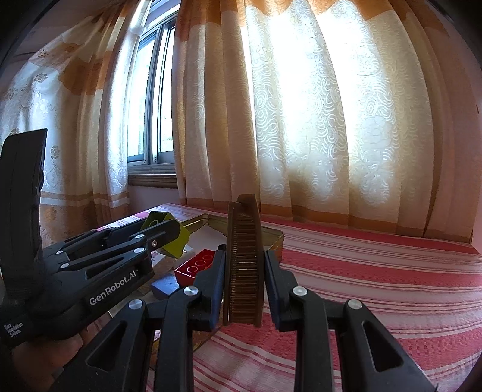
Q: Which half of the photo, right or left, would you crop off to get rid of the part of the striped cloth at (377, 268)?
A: right
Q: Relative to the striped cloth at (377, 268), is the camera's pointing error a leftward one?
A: yes
